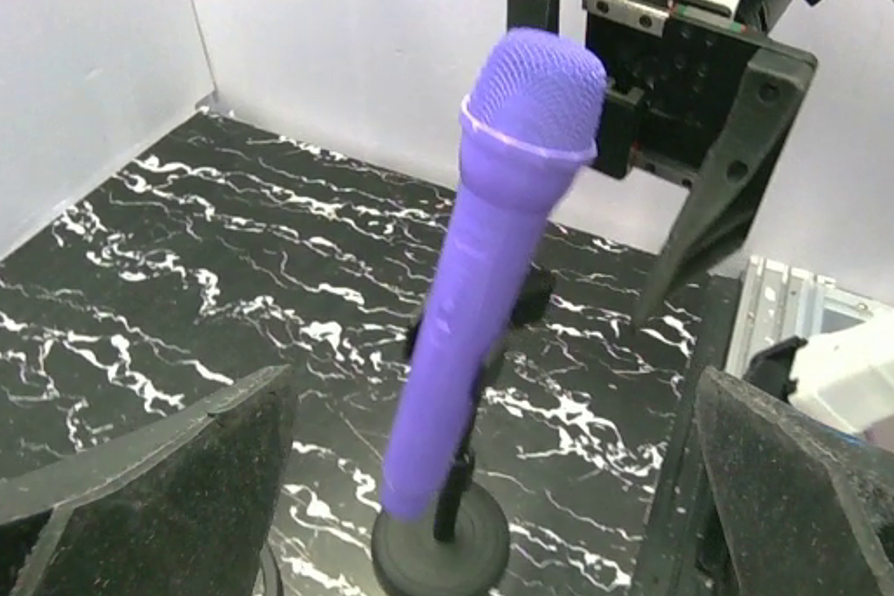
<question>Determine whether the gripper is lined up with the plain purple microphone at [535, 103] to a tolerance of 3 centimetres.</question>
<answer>Yes</answer>
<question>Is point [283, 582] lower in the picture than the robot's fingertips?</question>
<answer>Yes</answer>
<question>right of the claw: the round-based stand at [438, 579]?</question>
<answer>No</answer>
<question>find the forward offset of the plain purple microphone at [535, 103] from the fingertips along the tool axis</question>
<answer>11.3 centimetres</answer>
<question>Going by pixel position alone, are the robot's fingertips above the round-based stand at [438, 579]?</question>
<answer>Yes</answer>
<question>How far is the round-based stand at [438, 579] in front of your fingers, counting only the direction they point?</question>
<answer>8.6 centimetres</answer>
